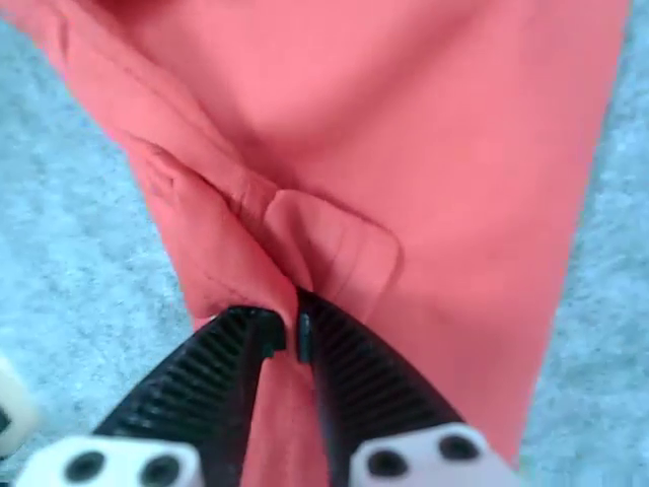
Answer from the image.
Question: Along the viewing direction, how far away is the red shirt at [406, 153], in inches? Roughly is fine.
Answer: 5 in.

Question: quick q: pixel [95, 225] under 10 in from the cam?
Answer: Yep.

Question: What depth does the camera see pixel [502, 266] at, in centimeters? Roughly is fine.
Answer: 13 cm.

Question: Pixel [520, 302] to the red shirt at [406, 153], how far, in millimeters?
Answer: 55 mm.

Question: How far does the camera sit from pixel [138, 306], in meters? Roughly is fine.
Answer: 0.17 m.

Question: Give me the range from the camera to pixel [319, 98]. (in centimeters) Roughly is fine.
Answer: 12 cm.

